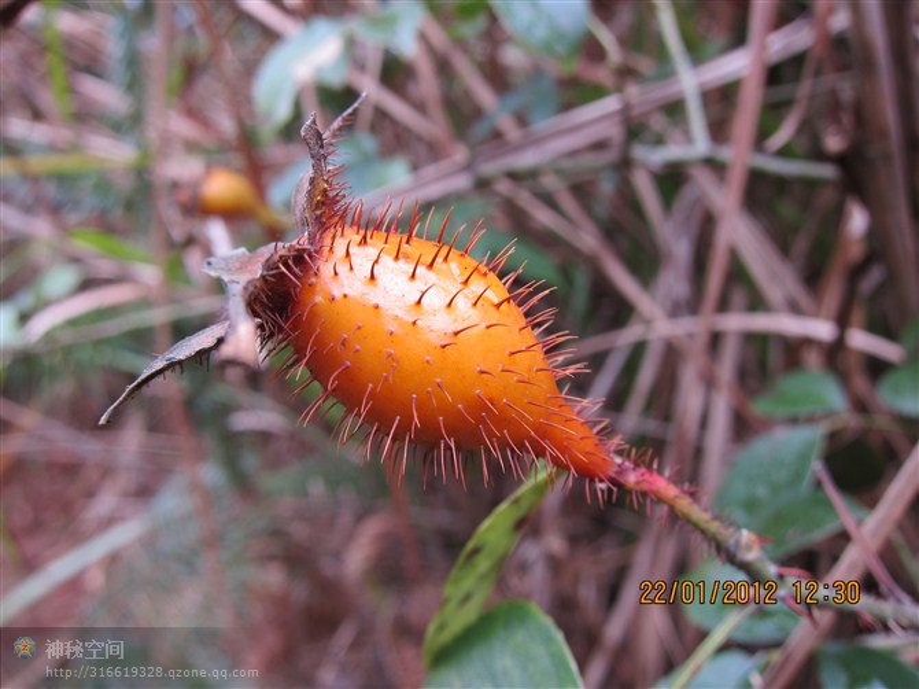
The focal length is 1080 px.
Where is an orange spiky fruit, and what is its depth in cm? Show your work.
Pixel: (419, 338)
Edge pixels: (284, 244), (608, 475)
Apparent size = √((608 − 284)² + (475 − 244)²) = 398 px
Physical size ≈ 3.5 cm
Distance = focal length × physical size / apparent size = 1080 × 3.5 / 398 = 9.5 cm
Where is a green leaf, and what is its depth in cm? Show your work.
Pixel: (482, 564)
Edge pixels: (425, 663), (542, 468)
Apparent size = √((542 − 425)² + (663 − 468)²) = 227 px
Physical size ≈ 2.5 cm
Distance = focal length × physical size / apparent size = 1080 × 2.5 / 227 = 11.9 cm
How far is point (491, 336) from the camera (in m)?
0.09
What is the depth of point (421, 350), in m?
0.09
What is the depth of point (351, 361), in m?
0.09
